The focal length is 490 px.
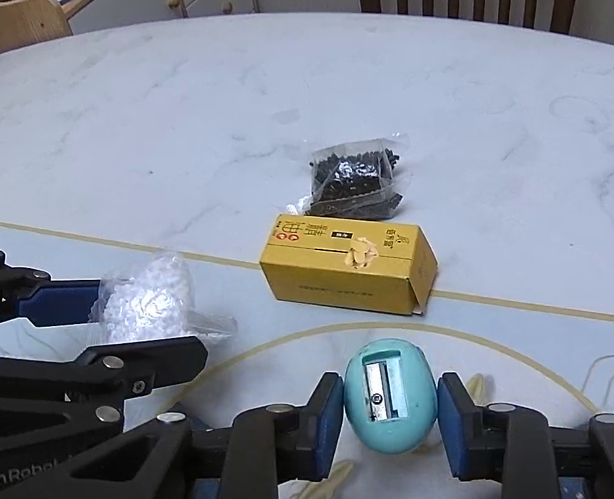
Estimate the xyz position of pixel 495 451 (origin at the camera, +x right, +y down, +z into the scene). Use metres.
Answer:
(0.037, 0.041, 0.089)

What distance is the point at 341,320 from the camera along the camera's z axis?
0.233 metres

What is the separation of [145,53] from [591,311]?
0.472 meters

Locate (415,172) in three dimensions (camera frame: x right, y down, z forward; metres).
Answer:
(0.064, -0.046, 0.288)

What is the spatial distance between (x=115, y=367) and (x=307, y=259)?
0.104 m

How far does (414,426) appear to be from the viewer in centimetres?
12.7

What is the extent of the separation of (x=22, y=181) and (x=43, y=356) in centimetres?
19.1

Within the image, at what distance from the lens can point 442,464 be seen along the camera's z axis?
0.181m

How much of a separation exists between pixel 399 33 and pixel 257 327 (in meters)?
0.299

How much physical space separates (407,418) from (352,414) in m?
0.016

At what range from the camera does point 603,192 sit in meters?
0.253

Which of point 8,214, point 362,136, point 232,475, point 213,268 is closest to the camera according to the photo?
point 232,475

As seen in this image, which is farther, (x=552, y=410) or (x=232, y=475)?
(x=552, y=410)

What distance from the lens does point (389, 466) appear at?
0.185 metres

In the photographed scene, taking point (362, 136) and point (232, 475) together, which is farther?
point (362, 136)

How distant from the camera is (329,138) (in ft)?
1.060

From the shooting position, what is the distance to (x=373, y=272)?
0.209 m

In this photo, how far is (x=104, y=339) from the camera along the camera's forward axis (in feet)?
0.595

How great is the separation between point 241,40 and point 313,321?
1.054 feet

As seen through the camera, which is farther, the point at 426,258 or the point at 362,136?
the point at 362,136

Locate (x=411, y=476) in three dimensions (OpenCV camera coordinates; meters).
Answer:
(0.040, 0.091, 0.180)

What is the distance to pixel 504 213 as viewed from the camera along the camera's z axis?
257 mm

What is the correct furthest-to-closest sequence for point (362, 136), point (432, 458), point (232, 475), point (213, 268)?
point (362, 136) → point (213, 268) → point (432, 458) → point (232, 475)
